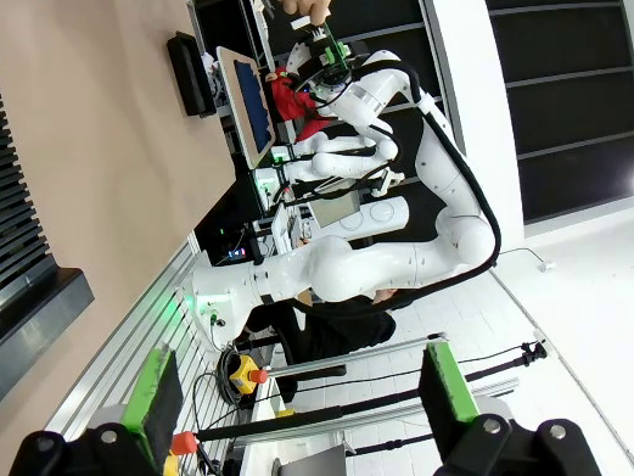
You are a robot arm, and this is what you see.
Question: Hey, which is nearer the camera, the point at (519,55) or the point at (60,59)?
Answer: the point at (60,59)

Question: Hey, which is nearer the camera, the point at (89,292) or the point at (560,376)?
Answer: the point at (89,292)

Question: Hey, which is nearer the camera, the point at (572,180) or the point at (477,312)?
Answer: the point at (477,312)

Question: Quick sanity check: the point at (243,10) more than 9 meters out from the camera?
Answer: no

Question: distance the point at (560,376) and the point at (60,59)
Answer: 3.62 meters

